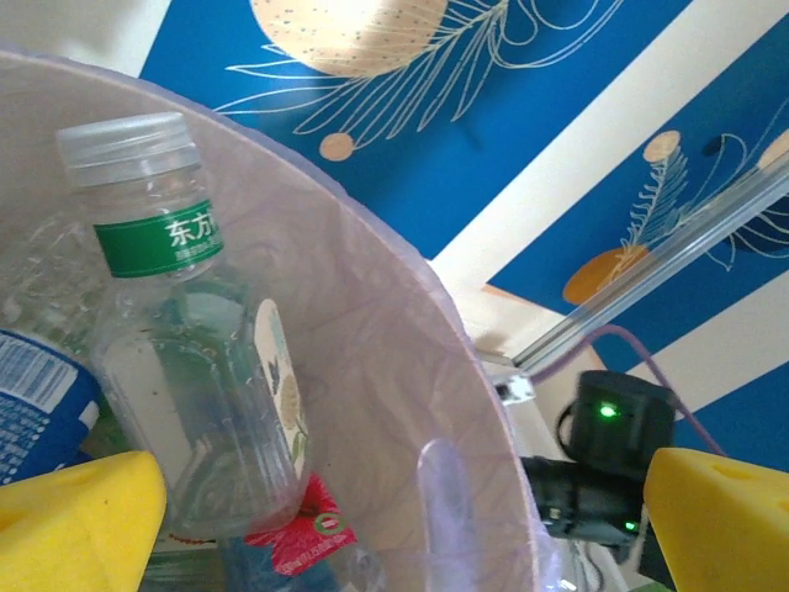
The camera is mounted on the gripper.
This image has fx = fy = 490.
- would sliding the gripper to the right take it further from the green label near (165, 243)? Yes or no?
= Yes.
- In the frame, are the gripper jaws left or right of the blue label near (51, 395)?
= right
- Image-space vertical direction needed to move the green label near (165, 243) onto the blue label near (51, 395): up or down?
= down
